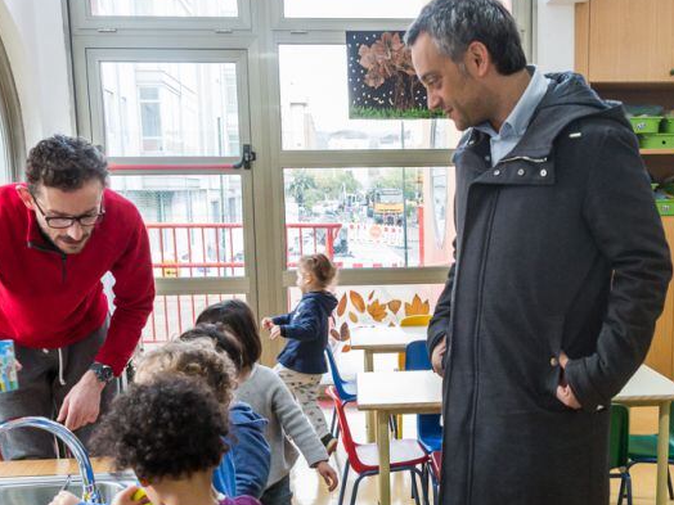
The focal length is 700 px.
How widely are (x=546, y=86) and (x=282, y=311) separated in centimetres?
313

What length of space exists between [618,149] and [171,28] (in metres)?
3.34

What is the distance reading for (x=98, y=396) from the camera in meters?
1.84

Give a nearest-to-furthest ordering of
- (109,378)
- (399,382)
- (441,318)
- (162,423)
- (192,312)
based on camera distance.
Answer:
(162,423), (441,318), (109,378), (399,382), (192,312)

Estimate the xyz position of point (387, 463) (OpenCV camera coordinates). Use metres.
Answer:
(0.18, 0.73, 2.41)

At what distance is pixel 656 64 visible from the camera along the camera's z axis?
3.74m

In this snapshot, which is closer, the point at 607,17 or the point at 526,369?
the point at 526,369

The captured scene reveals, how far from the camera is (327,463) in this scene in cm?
174

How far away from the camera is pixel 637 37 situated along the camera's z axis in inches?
147

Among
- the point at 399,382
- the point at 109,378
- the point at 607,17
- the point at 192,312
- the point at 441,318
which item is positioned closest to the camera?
the point at 441,318

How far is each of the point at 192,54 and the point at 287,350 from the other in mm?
1795

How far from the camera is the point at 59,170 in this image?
1633 mm

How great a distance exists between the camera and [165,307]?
449 centimetres

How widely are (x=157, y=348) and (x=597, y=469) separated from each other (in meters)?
0.93

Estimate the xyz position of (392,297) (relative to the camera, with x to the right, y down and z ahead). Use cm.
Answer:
(35, 27, 424)

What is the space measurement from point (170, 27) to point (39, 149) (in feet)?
8.31

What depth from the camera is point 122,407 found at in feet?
3.92

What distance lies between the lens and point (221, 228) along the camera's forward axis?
4.21 m

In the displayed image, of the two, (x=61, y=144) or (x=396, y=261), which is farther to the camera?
(x=396, y=261)

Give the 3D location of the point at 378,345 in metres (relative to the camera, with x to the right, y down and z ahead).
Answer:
(0.21, 0.44, 3.30)

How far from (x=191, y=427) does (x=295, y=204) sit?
3113 mm

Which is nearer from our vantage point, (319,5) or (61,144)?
(61,144)

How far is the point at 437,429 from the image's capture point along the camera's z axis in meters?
2.76
